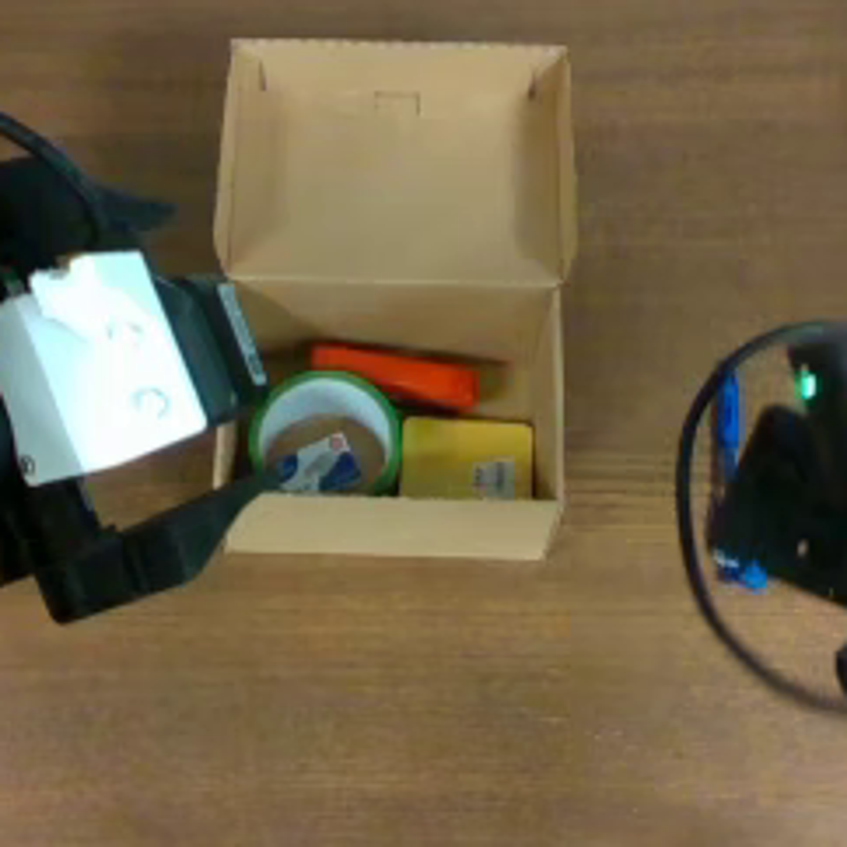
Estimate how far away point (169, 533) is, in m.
0.487
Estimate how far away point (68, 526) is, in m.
0.473
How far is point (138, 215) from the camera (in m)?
0.538
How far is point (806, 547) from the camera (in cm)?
63.2
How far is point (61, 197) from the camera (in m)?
0.502
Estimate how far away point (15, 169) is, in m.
0.489
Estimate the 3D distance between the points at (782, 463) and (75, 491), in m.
0.313
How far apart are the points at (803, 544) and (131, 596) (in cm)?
28.2
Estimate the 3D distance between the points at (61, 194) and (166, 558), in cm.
11.9
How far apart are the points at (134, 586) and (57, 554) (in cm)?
3.0
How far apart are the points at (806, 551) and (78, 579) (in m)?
0.292
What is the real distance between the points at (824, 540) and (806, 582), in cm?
1.8
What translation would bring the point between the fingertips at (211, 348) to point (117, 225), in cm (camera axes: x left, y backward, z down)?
3.1, 1.8, -4.1
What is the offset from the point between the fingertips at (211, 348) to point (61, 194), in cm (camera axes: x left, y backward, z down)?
4.3, 5.7, -4.5
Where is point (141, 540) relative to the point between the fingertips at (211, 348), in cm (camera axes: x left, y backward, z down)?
1.6, 6.5, 6.3
